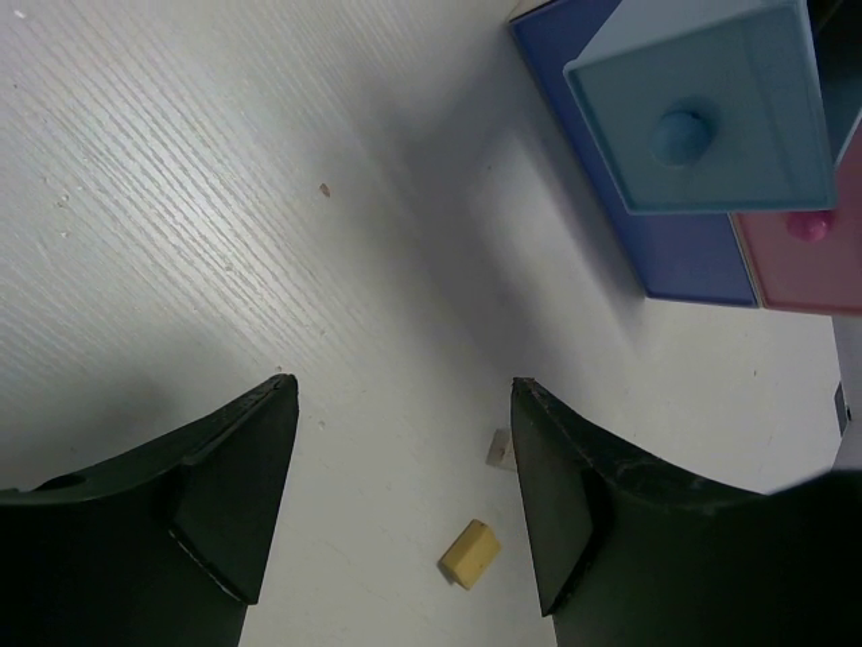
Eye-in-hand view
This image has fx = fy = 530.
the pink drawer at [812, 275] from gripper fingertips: 277 mm
